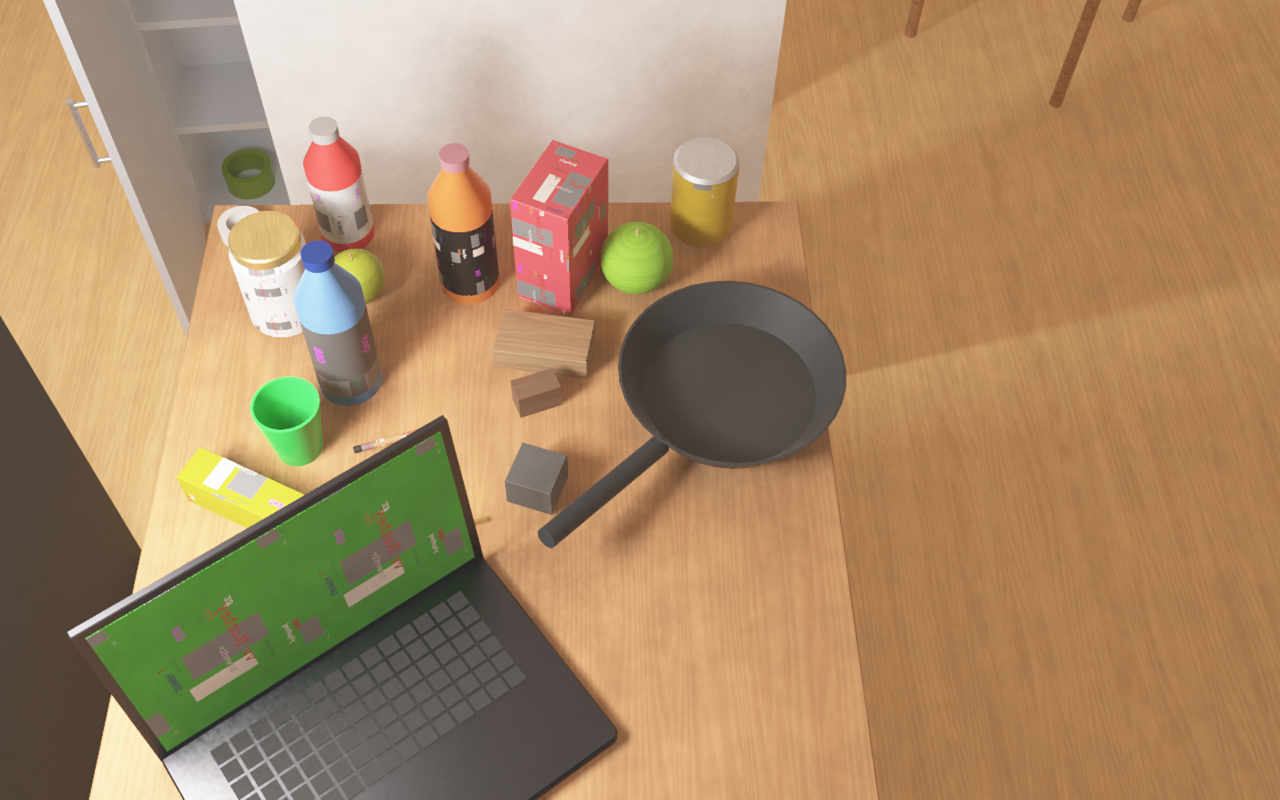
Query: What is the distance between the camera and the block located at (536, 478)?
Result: Somewhere near 1.30 meters.
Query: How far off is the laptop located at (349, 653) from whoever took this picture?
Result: Maybe 1.22 meters.
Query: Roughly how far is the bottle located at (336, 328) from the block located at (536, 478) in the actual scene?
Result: My estimate is 0.24 meters.
